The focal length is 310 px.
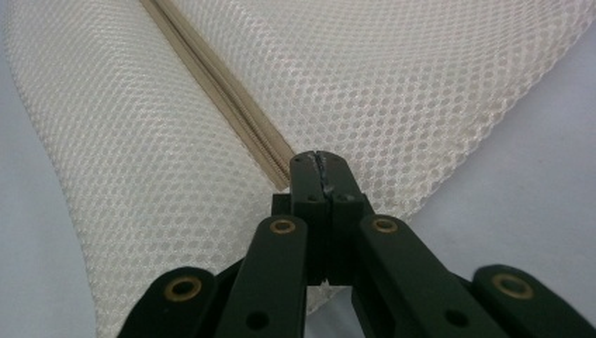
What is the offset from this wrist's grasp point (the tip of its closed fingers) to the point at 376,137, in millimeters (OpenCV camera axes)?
(17, -17, -11)

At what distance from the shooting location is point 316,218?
0.244 feet

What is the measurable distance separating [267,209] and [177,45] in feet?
0.372

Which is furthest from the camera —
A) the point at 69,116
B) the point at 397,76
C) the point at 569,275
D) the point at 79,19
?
the point at 79,19

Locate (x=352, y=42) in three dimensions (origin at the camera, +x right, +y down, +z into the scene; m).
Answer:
(0.024, -0.056, 0.135)

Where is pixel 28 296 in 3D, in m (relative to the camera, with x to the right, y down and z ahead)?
(-0.104, 0.050, 0.118)

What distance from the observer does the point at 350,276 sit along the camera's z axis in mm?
77

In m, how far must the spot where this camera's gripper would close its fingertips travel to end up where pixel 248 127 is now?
0.036

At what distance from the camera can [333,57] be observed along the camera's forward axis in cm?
12.6

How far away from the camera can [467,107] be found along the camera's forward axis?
9.9 cm

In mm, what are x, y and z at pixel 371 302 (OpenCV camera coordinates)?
(16, 29, 67)

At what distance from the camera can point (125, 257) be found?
94 mm

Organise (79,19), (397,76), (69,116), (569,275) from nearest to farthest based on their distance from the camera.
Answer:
(569,275) < (397,76) < (69,116) < (79,19)

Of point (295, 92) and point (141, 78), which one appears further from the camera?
point (141, 78)

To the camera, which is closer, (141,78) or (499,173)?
(499,173)

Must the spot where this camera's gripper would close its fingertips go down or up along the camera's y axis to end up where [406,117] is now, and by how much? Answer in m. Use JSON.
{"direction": "up", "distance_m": 0.024}

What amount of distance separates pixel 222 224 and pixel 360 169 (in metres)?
0.047

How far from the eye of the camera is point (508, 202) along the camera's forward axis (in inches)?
3.93

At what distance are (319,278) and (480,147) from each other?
0.066 metres

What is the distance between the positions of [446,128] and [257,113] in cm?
6.7

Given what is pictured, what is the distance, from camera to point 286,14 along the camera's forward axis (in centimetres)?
15.4

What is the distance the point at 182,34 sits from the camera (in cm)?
16.3

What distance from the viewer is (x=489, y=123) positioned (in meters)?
0.096

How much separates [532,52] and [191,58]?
0.466 ft

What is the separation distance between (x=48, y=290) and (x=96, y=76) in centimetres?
9.4

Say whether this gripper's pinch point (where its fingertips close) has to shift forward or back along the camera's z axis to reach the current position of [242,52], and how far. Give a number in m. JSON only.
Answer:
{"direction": "forward", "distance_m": 0.024}

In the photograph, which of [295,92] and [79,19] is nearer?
[295,92]
